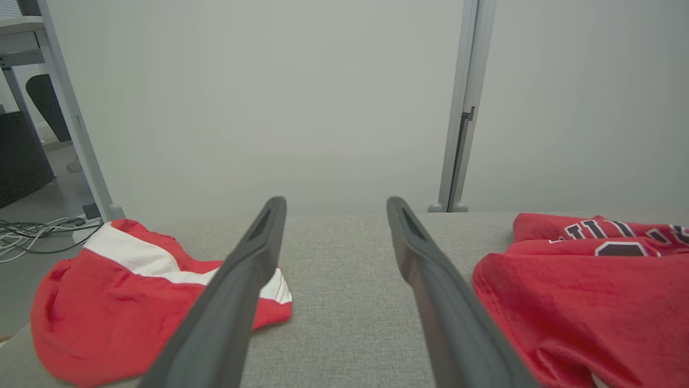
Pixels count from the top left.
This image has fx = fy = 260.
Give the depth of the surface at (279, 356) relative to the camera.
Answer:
around 0.218 m
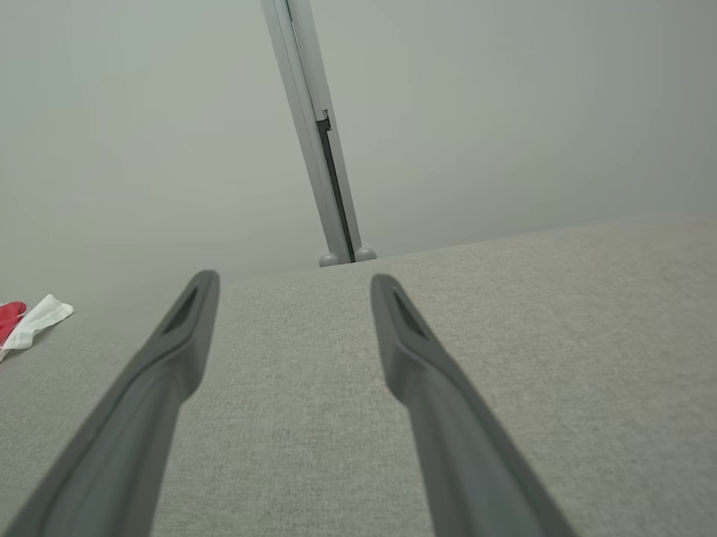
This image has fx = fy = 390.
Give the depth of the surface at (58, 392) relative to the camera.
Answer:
around 0.314 m
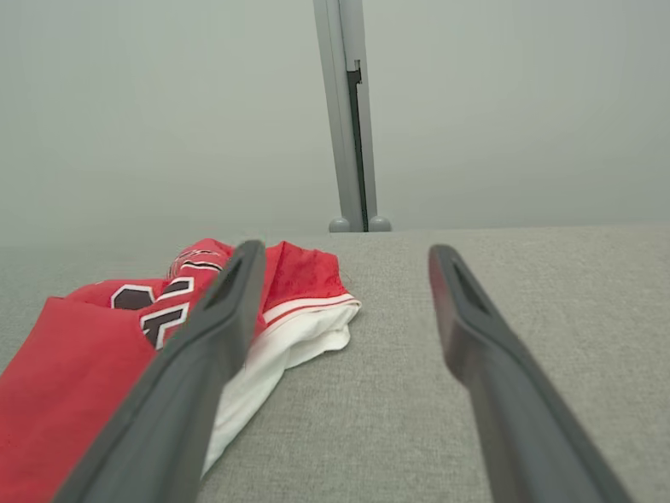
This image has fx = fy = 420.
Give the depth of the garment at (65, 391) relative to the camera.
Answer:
around 0.191 m
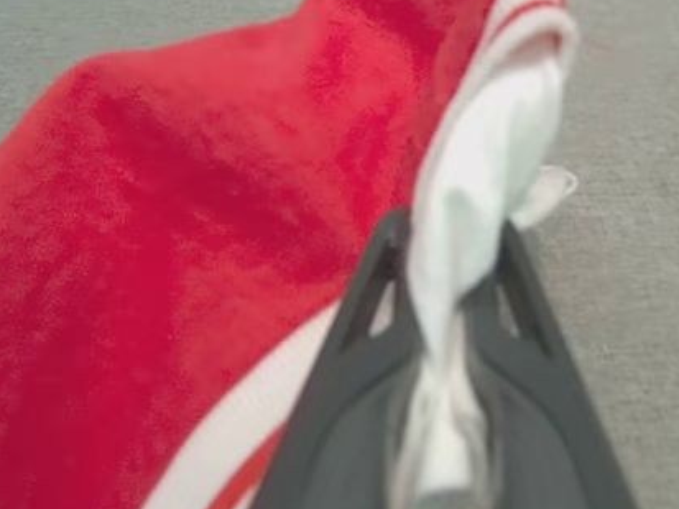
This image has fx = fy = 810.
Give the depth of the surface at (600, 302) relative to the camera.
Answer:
around 0.196 m
